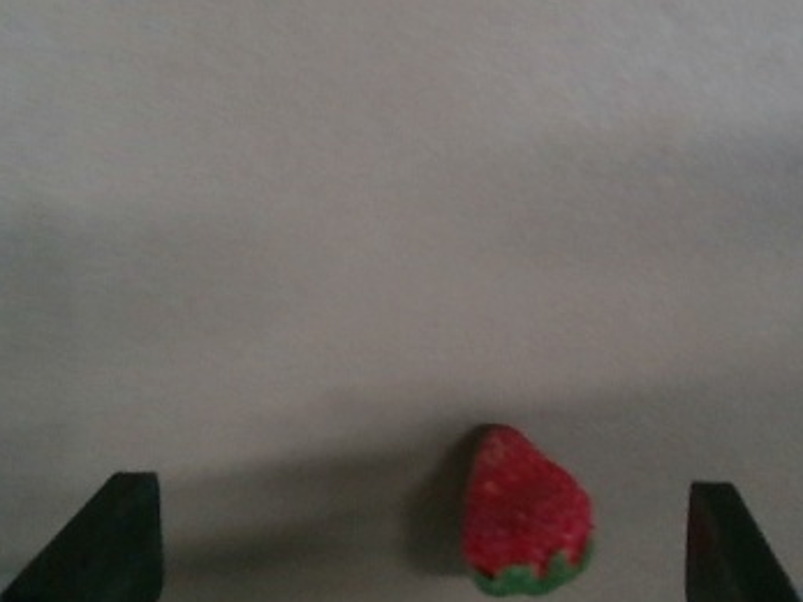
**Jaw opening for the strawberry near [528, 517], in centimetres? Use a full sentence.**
A gripper closing on the strawberry near [528, 517] needs an opening of about 2.8 cm.

